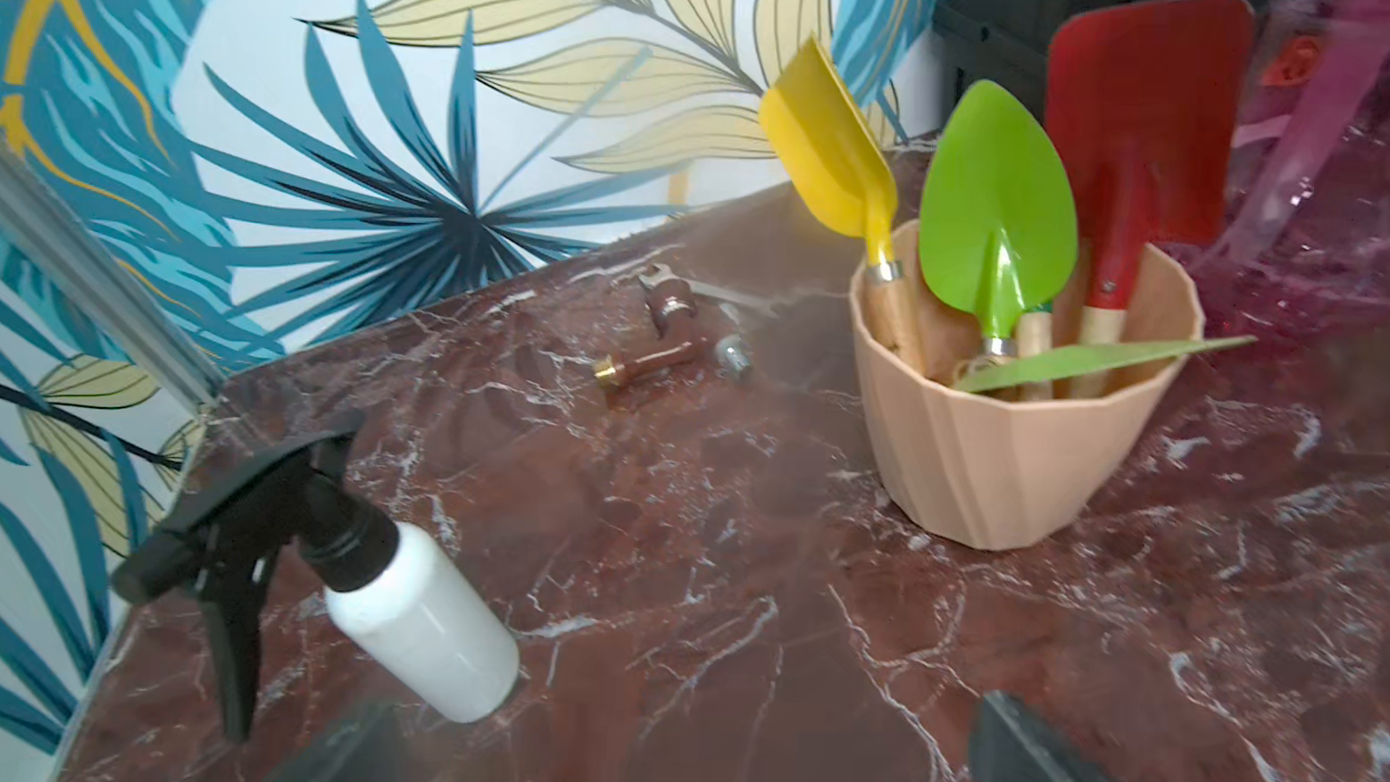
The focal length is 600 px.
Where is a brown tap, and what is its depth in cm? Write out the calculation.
Location: (685, 335)
Endpoints: (665, 280), (672, 366)
Apparent size = √((672 − 665)² + (366 − 280)²) = 86 px
Real size ≈ 6.8 cm
Distance = focal length × real size ÷ apparent size = 600 × 6.8 ÷ 86 = 47.4 cm
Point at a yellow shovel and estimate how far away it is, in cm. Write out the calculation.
Location: (816, 127)
Endpoints: (827, 227), (895, 190)
Apparent size = √((895 − 827)² + (227 − 190)²) = 77 px
Real size ≈ 3.7 cm
Distance = focal length × real size ÷ apparent size = 600 × 3.7 ÷ 77 = 28.8 cm
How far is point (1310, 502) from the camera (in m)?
0.303
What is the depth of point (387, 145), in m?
0.537
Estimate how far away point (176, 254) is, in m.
0.543
